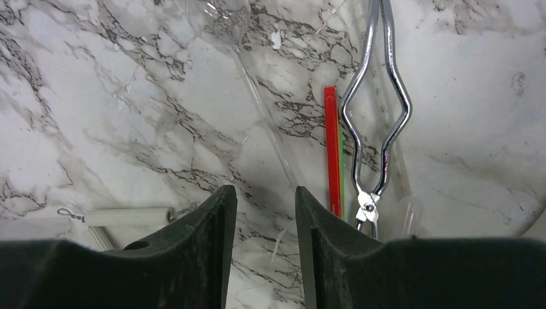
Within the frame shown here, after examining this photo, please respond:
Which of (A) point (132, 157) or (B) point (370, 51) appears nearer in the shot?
(B) point (370, 51)

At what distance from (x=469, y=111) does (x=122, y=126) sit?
0.20 meters

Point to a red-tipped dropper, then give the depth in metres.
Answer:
[410,215], 0.161 metres

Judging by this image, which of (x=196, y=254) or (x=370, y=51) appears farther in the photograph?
(x=370, y=51)

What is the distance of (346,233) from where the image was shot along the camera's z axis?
8.3 centimetres

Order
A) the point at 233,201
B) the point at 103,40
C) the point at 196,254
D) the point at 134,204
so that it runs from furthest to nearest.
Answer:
the point at 134,204 > the point at 103,40 > the point at 233,201 > the point at 196,254

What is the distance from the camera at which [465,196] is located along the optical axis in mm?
158

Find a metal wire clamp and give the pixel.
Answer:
(367, 207)

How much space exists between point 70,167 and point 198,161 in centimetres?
8.6

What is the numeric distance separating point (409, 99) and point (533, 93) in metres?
0.06

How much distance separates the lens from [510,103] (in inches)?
5.71

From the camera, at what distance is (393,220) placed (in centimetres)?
16.1

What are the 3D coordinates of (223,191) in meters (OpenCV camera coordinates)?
(-0.024, 0.017, 0.131)

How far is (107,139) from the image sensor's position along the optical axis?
0.17 metres

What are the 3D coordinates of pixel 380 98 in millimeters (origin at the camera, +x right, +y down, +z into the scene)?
(57, -31, 149)

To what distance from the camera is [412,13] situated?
14.0 cm

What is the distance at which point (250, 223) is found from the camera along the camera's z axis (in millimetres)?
175

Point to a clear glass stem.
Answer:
(257, 103)

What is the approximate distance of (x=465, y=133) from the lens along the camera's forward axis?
0.15 meters

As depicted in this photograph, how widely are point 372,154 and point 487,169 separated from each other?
64mm
